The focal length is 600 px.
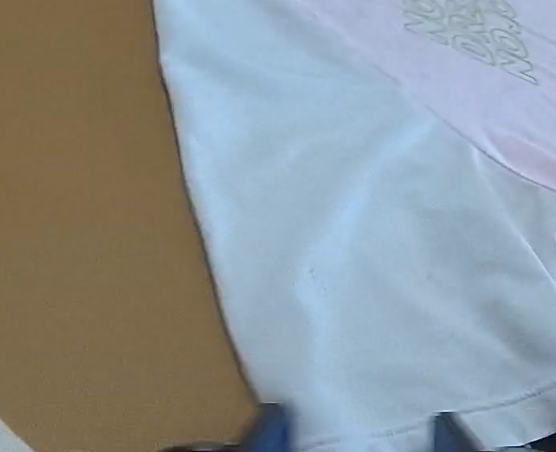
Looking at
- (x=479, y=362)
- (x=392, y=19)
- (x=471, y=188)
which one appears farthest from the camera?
(x=392, y=19)

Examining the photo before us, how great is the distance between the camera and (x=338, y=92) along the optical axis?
25.9 centimetres

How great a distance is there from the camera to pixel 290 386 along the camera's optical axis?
0.170 meters

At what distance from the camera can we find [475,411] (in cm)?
18.0

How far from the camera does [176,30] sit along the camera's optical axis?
0.857ft

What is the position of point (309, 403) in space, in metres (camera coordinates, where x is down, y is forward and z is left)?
(0.051, 0.169, -0.009)

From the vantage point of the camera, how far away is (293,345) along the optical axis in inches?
7.06

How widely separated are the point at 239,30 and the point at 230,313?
5.80 inches

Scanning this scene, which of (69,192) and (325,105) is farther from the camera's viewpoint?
(325,105)

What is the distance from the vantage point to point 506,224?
0.226 metres

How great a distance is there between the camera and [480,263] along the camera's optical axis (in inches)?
8.38

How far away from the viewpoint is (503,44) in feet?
1.177

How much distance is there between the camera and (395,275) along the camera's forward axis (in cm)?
20.6

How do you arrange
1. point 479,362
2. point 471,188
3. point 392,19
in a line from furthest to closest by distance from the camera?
1. point 392,19
2. point 471,188
3. point 479,362

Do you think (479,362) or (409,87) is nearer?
(479,362)

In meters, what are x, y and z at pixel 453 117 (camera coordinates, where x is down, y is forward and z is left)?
(-0.053, 0.276, -0.083)

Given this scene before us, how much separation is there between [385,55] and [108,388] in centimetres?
21.5

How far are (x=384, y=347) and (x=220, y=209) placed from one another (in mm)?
72

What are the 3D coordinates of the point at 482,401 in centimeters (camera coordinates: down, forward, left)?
(5.7, 18.1, -6.6)

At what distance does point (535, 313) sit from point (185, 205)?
0.424 ft

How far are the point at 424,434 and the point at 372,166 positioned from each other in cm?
10.8

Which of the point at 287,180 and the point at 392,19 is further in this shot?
the point at 392,19

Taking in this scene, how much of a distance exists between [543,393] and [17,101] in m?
0.219
